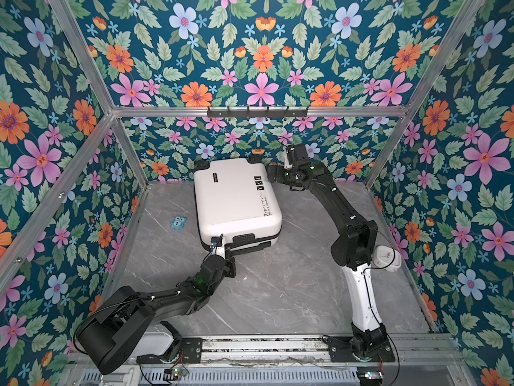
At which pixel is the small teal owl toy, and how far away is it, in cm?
(178, 224), 104.4 cm
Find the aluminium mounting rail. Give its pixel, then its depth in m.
(290, 350), 0.761 m
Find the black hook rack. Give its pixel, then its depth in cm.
(248, 113), 94.1 cm
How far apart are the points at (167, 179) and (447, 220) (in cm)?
120.4
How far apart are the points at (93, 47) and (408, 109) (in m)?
1.17
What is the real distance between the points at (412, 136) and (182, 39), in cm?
93.4
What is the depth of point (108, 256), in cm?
96.7
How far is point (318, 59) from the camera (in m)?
0.81
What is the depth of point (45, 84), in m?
0.67
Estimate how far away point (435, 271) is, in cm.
84.7
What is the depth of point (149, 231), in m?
1.03
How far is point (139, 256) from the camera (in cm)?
97.0
